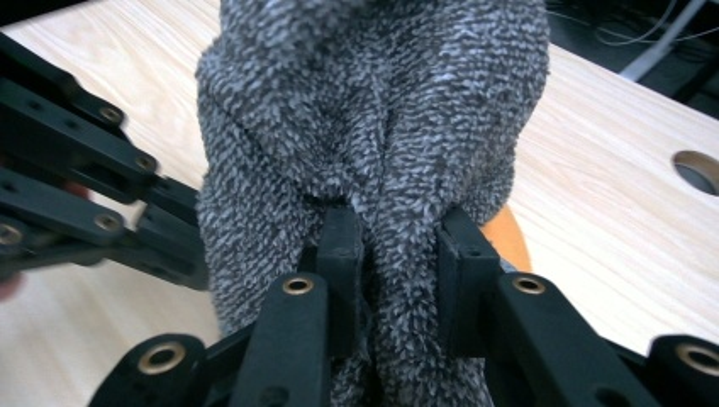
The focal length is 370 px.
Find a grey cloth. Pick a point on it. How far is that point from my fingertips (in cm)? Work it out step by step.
Where the fingertips would meet: pixel (388, 224), depth ≈ 11.2 cm
Grey cloth: pixel (370, 95), depth ≈ 8.8 cm
Forward = object depth - fingertip depth = 8.8 - 11.2 = -2.4 cm
Right of the fingertips ≈ -0.6 cm
Down from the fingertips ≈ -3.2 cm
Distance = √(forward² + right² + down²) = √((-2.4)² + (-0.6)² + (-3.2)²) = 4.0 cm
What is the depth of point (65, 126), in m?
0.120
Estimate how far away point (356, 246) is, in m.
0.077
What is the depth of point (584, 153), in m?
0.306
